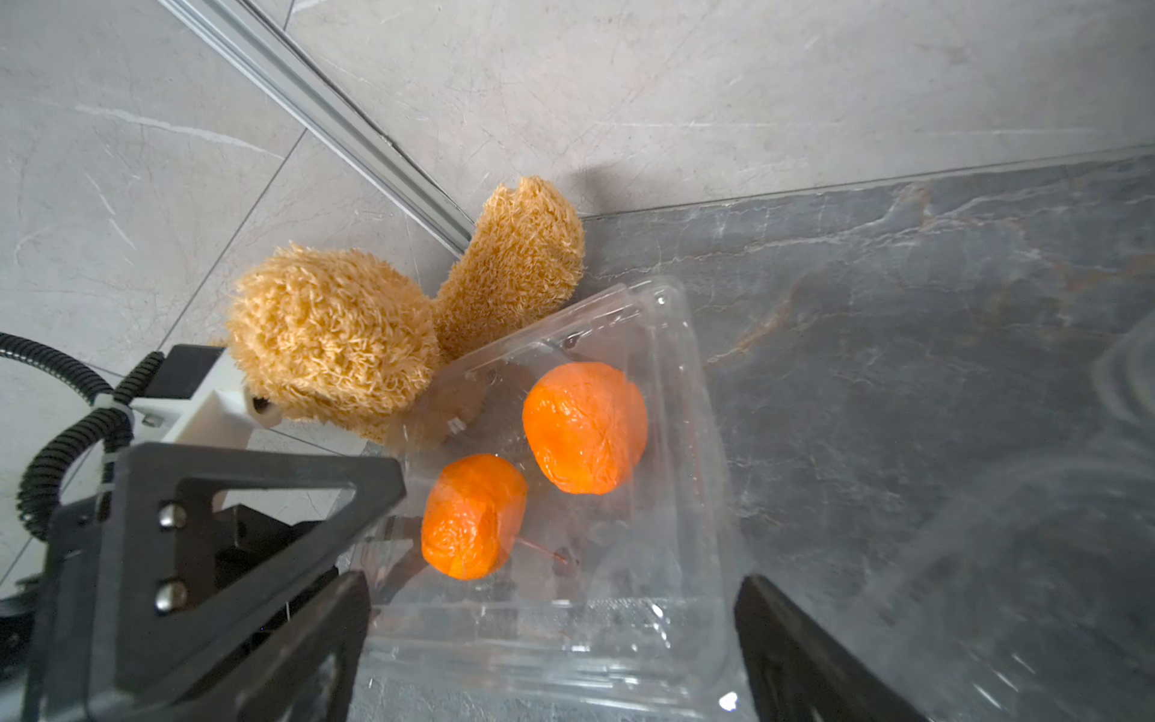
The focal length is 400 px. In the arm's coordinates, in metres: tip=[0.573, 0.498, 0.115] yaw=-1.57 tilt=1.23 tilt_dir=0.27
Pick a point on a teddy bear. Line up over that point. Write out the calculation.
Teddy bear: at (332, 338)
Spot straight below the gripper: (702, 636)
Gap right in the picture ≈ -0.069 m
Gap up in the picture ≈ 0.078 m
Picture right, in the arm's axes = (cos(yaw), sin(yaw)) = (cos(-1.57), sin(-1.57)) = (0.001, -1.000)
Picture up, in the arm's axes = (-sin(yaw), cos(yaw)) = (1.000, 0.001)
Move = gap right × picture right + gap up × picture up = -0.069 × (0.001, -1.000) + 0.078 × (1.000, 0.001) = (0.078, 0.069) m
Target = tip + move = (0.573, 0.498) + (0.078, 0.069) = (0.651, 0.567) m
Distance to move = √(0.078² + 0.069²) = 0.104 m
Lined up already (within 0.02 m)? 0.104 ≥ 0.02, so no
